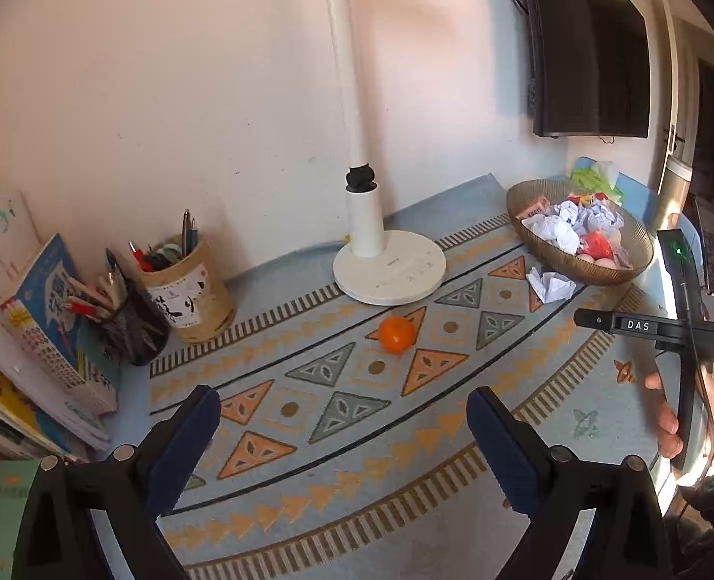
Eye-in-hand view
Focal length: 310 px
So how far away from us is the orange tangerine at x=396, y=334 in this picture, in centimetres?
Looks like 31.0 centimetres.
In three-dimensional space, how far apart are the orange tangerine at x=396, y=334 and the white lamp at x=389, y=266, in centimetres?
The distance is about 12.8 centimetres.
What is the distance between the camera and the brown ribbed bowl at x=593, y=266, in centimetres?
Its depth is about 29.3 centimetres.
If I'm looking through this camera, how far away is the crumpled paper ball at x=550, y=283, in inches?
Somewhere near 13.0 inches.
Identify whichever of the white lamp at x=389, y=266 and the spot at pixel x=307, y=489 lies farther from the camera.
The white lamp at x=389, y=266 is deeper.
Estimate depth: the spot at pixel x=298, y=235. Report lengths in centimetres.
Somewhere near 45.4 centimetres.
